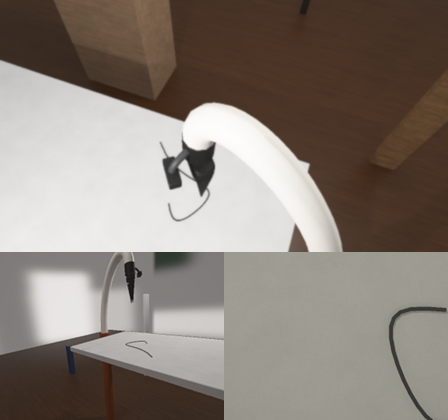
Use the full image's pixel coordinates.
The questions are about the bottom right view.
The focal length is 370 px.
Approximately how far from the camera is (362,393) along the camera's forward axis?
40.6cm

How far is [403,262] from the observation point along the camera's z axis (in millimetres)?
401

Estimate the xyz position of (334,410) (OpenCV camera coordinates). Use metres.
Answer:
(-0.001, 0.081, 0.407)

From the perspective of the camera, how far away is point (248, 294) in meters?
0.409

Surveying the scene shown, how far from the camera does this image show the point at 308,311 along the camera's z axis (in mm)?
406

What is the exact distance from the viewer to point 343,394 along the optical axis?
0.406 metres

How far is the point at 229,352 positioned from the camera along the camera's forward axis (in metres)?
0.410

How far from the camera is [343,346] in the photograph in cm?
40.5

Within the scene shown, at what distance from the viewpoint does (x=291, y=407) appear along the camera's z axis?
40.9 cm

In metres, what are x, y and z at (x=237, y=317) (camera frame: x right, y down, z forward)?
(-0.108, -0.020, 0.409)

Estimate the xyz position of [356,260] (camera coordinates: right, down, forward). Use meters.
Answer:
(0.023, -0.084, 0.403)

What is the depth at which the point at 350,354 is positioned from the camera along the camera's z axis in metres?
0.405
